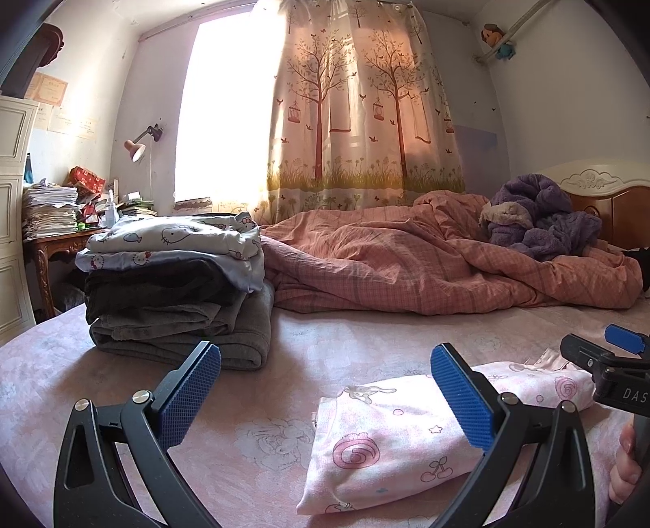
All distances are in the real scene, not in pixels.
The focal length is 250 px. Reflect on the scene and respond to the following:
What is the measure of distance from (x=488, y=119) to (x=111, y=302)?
2098 mm

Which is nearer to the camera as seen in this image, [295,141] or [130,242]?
[130,242]

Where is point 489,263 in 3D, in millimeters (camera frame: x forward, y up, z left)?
(473, 17, -373)

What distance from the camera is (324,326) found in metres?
0.406

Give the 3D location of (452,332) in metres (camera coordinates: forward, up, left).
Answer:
(0.356, -0.099, -0.207)

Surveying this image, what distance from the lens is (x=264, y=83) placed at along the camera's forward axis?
45.27 inches

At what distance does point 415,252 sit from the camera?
0.500 metres

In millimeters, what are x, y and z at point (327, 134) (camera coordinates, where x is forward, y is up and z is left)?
(1245, 765, -19)

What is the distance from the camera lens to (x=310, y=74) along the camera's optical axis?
1.222 metres

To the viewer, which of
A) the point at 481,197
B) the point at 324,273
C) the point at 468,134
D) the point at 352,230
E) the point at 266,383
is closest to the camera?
the point at 266,383

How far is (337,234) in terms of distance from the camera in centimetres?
65.4

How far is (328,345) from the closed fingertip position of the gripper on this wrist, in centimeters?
22.2

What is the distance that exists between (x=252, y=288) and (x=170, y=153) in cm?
151.6

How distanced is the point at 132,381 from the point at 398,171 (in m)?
1.419

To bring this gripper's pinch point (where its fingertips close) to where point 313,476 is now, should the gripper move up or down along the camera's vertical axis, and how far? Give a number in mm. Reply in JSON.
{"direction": "down", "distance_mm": 90}

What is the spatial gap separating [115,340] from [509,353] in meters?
0.566

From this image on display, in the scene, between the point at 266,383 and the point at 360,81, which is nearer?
the point at 266,383

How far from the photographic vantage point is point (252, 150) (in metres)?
1.244

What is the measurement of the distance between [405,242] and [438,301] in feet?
0.500

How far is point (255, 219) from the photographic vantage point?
1.290m

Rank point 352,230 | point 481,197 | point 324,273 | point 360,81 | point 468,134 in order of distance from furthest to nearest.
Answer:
point 468,134 → point 360,81 → point 481,197 → point 352,230 → point 324,273

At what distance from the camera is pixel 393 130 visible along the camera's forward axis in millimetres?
1215

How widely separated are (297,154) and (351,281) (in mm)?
1072

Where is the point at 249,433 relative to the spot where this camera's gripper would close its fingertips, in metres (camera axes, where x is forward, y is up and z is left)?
(0.045, -0.105, 0.064)

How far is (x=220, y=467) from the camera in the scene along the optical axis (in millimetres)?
131

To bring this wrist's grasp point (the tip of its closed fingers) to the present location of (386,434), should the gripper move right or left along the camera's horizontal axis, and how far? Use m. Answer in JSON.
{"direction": "right", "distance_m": 0.041}

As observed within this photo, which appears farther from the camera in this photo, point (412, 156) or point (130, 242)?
point (412, 156)
